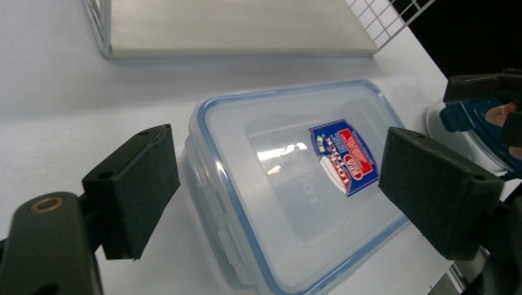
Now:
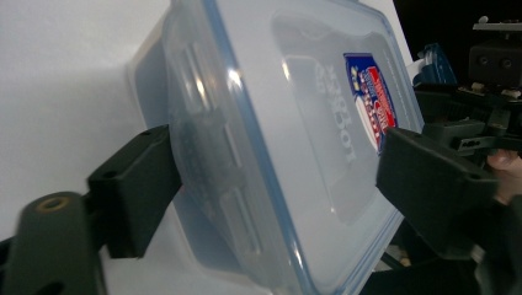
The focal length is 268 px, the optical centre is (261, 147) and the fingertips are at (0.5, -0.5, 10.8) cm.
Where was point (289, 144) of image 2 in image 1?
[258, 198]
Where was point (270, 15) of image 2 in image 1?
[244, 123]
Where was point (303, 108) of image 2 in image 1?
[270, 174]
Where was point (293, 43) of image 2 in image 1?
[262, 135]
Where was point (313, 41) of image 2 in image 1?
[280, 127]
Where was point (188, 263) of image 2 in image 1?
[222, 285]
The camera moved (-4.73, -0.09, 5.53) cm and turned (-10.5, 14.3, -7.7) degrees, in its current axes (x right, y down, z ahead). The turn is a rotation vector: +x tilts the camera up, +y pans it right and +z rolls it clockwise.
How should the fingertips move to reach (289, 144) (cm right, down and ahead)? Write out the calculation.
Same point in image 1: (258, 198)
Lens distortion: small
With the camera's turn undone = (258, 198) rotated by (10.5, -14.3, 7.7) degrees = (186, 144)
Parallax in x = 186 − 289 = -103 px
Pixels from centre = 186 − 261 = -75 px
Depth = (focal length × move right − pixels from centre × move ahead) ÷ parallax = (268 × (-4.73) − (-75) × 5.53) ÷ (-103) = (-1267.64 − (-414.75)) ÷ (-103) = -852.89 ÷ (-103) = 8.3 cm
Right of the camera = (x − centre x) × depth ÷ focal length = (289 − 261) × 8.3 ÷ 268 = 0.9 cm
Down from the camera = (y − centre y) × depth ÷ focal length = (144 − 147) × 8.3 ÷ 268 = -0.1 cm
Offset = (right, down, depth) − fingertips = (0.9, -0.1, 8.3) − (0.5, -0.5, 10.8) = (0.4, 0.4, -2.5) cm
Between the fingers? yes
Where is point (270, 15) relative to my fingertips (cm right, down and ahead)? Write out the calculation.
Same point in image 1: (244, 123)
Lens distortion: small
With the camera's turn undone = (244, 123) rotated by (10.5, -14.3, 7.7) degrees = (180, 62)
Parallax in x = 180 − 270 = -90 px
Pixels from centre = 180 − 261 = -81 px
Depth = (focal length × move right − pixels from centre × move ahead) ÷ parallax = (268 × (-4.73) − (-81) × 5.53) ÷ (-90) = (-1267.64 − (-447.93)) ÷ (-90) = -819.71 ÷ (-90) = 9.1 cm
Right of the camera = (x − centre x) × depth ÷ focal length = (270 − 261) × 9.1 ÷ 268 = 0.3 cm
Down from the camera = (y − centre y) × depth ÷ focal length = (15 − 147) × 9.1 ÷ 268 = -4.5 cm
Offset = (right, down, depth) − fingertips = (0.3, -4.5, 9.1) − (0.5, -0.5, 10.8) = (-0.2, -4.0, -1.7) cm
Between the fingers? no
